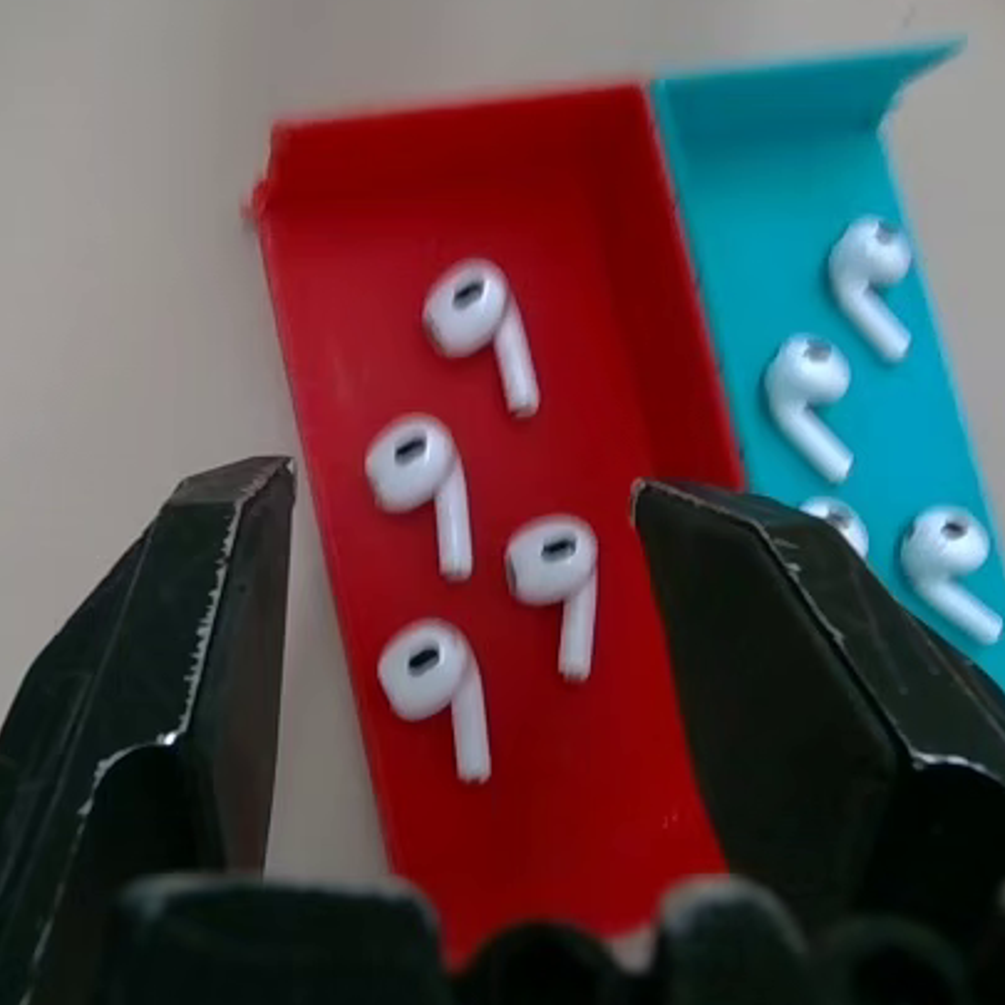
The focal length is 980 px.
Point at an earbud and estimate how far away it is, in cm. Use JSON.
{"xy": [470, 311], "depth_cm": 18.8}
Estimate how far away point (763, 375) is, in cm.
20.7
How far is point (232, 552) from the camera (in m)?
0.074
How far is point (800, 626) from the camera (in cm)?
6.9
